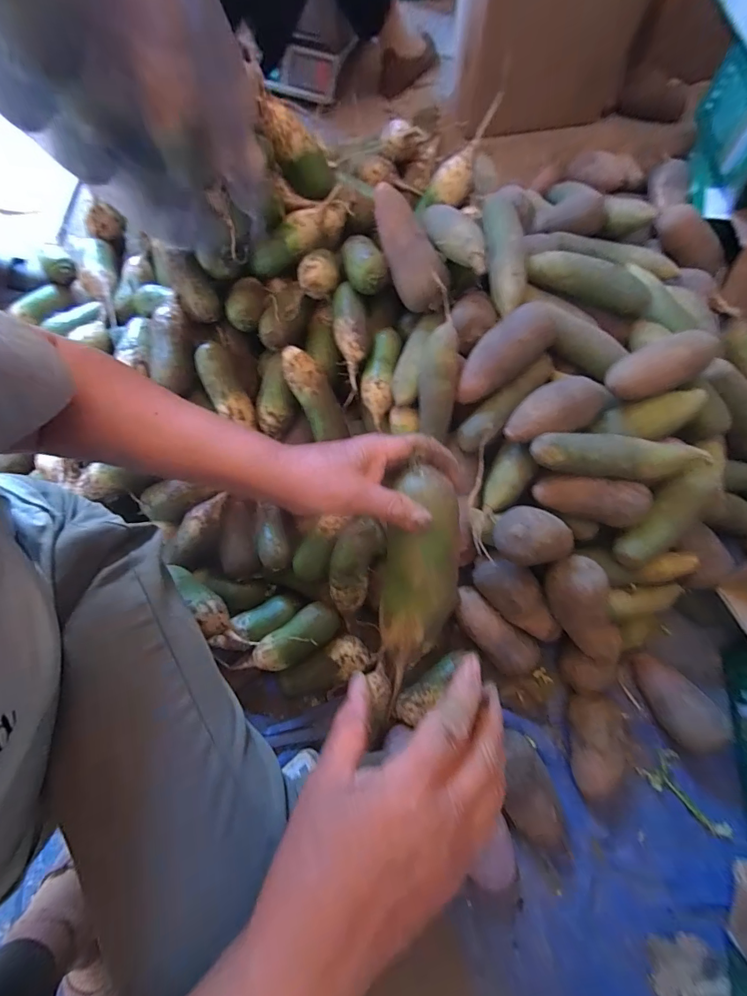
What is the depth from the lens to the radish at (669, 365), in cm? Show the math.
Edges: (609, 391), (717, 339)
Physical size parallel to the image plane ≈ 15.5 cm
Size in pixels = sqrt((717 - 609)^2 + (391 - 339)^2) = 120 px
Focal length ≈ 400 px
Depth = focal length * physical size / size in pixels = 400 * 15.5 / 120 = 51.7 cm
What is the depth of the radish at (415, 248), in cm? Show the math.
Edges: (387, 183), (431, 311)
Physical size parallel to the image plane ≈ 20.3 cm
Size in pixels = sqrt((431 - 387)^2 + (311 - 183)^2) = 135 px
Depth = focal length * physical size / size in pixels = 400 * 20.3 / 135 = 60.1 cm
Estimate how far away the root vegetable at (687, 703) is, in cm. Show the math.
Edges: (632, 655), (725, 747)
Physical size parallel to the image plane ≈ 18.9 cm
Size in pixels = sqrt((725 - 632)^2 + (747 - 655)^2) = 131 px
Depth = focal length * physical size / size in pixels = 400 * 18.9 / 131 = 57.7 cm
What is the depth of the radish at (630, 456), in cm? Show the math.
Edges: (531, 443), (705, 462)
Physical size parallel to the image plane ≈ 22.6 cm
Size in pixels = sqrt((705 - 531)^2 + (462 - 443)^2) = 175 px
Depth = focal length * physical size / size in pixels = 400 * 22.6 / 175 = 51.7 cm
